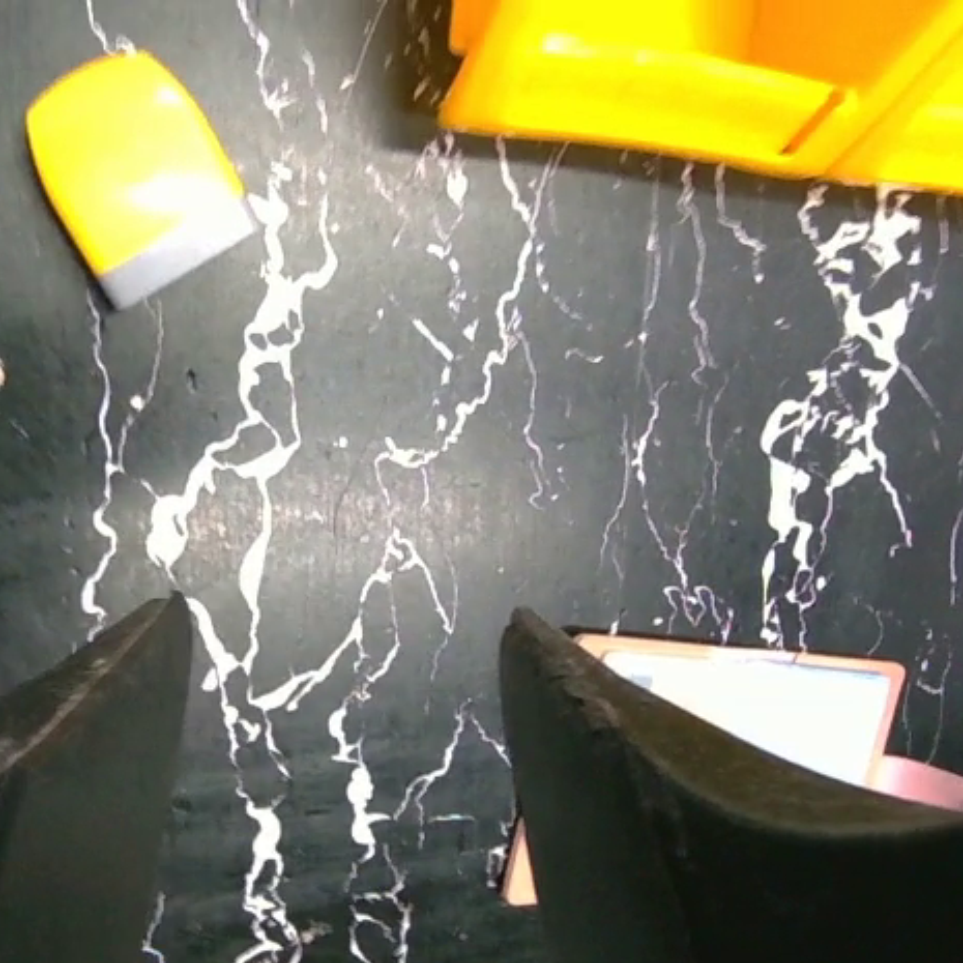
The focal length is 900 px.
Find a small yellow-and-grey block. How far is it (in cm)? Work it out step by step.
Location: (137, 177)
Edge pixels: (75, 68), (190, 270)
Span in the image = sqrt((190 - 75)^2 + (270 - 68)^2) = 232 px
True span ≈ 5.3 cm
Depth = focal length * true span / span in the image = 900 * 5.3 / 232 = 20.6 cm
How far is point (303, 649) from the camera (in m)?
0.28
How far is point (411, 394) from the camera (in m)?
0.27
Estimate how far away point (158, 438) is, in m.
0.25
